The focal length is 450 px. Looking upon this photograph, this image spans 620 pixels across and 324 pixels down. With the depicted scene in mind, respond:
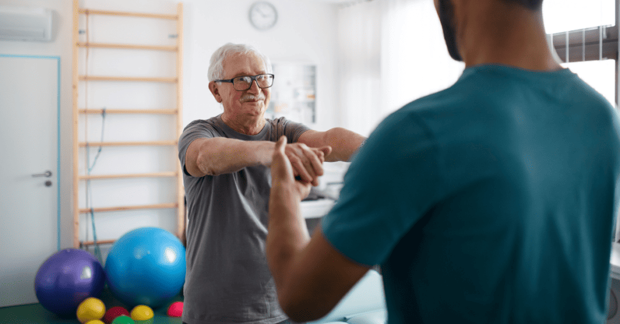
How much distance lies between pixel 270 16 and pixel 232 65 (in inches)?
143

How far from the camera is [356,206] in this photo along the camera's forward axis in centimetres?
52

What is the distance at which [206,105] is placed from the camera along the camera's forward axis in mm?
4680

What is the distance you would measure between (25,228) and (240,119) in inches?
142

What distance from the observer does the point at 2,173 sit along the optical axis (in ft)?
13.3

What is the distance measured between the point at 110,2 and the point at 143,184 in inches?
69.7

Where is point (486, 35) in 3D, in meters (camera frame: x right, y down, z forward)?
(0.23, -0.16, 0.58)

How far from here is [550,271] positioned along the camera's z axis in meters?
0.55

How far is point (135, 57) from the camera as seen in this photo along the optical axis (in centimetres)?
438

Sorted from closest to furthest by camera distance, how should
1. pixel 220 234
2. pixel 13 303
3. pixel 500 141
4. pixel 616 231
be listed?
pixel 500 141
pixel 220 234
pixel 616 231
pixel 13 303

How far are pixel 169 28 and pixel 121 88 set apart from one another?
30.0 inches

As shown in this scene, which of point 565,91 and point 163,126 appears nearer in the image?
point 565,91

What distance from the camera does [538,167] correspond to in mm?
521

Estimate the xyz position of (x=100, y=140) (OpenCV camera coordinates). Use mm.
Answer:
(-2032, -209, 4328)

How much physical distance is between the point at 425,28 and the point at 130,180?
3150mm

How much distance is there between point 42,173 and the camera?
4168 mm

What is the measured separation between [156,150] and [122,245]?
1.22 metres

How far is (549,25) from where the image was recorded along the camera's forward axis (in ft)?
9.75

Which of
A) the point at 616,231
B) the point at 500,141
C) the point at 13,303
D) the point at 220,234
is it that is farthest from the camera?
the point at 13,303

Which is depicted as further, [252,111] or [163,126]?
[163,126]

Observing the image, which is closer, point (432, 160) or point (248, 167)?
point (432, 160)

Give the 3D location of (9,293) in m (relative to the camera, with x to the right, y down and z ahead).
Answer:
(-2.72, 1.19, 4.03)

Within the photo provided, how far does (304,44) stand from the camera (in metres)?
5.13
